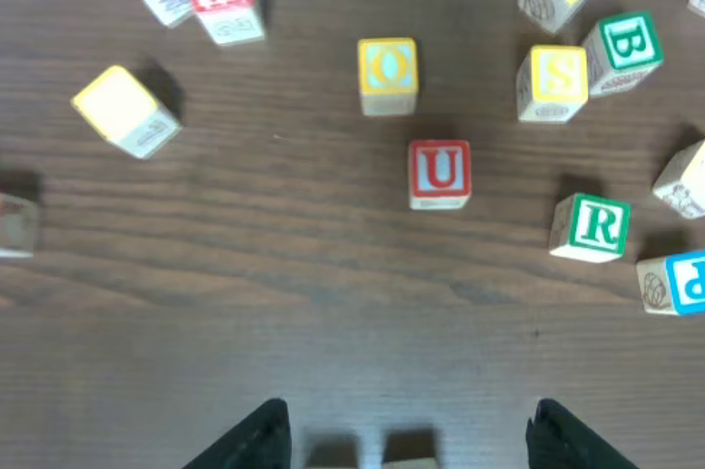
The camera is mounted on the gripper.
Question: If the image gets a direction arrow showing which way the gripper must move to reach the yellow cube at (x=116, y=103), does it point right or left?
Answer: left

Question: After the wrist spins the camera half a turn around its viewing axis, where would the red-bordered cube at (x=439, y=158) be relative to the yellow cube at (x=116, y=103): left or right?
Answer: left

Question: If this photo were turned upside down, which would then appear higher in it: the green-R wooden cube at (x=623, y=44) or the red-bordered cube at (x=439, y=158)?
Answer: the red-bordered cube

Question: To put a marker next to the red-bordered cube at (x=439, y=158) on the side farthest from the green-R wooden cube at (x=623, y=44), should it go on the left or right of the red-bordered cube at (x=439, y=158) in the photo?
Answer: left

